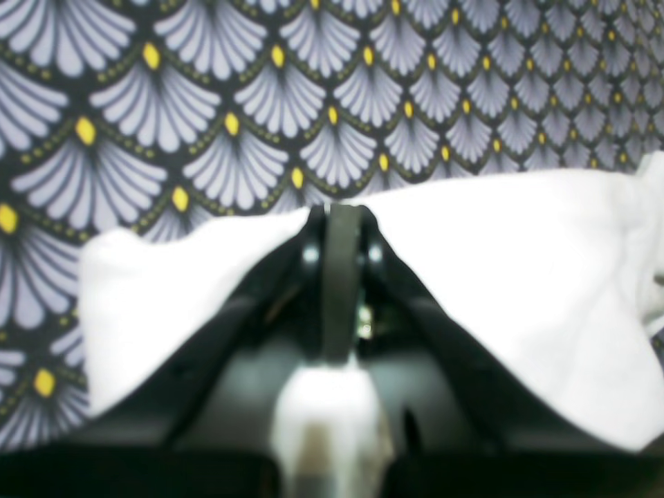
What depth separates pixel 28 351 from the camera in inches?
3.52

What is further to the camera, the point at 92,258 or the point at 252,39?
the point at 252,39

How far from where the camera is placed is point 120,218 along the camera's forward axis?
10.0 centimetres

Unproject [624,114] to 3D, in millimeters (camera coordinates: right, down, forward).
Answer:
(204, -94, 260)

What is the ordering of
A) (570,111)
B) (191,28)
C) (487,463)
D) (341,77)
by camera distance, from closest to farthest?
(487,463) → (191,28) → (341,77) → (570,111)

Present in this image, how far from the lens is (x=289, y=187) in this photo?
127 mm

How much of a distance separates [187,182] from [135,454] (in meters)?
0.08

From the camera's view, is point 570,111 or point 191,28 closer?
point 191,28

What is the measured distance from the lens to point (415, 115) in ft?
0.52

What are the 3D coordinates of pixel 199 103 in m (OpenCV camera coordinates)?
(-0.039, -0.043, 0.111)

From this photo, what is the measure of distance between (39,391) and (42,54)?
0.270 feet

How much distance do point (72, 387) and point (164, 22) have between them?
0.10m

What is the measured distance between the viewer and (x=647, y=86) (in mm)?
278

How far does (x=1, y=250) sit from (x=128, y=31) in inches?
2.56

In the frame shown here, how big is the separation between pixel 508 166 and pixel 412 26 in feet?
0.28

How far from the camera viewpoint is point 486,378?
0.207 ft

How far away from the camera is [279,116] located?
0.12 m

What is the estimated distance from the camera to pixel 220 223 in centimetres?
11.2

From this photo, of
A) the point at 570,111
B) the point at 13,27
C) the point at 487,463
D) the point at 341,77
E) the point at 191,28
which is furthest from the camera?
the point at 570,111

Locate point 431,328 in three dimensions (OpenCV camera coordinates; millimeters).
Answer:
(20, 16, 74)

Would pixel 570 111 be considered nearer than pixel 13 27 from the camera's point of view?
No

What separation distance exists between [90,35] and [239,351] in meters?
0.09

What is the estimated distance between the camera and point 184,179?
0.11 meters
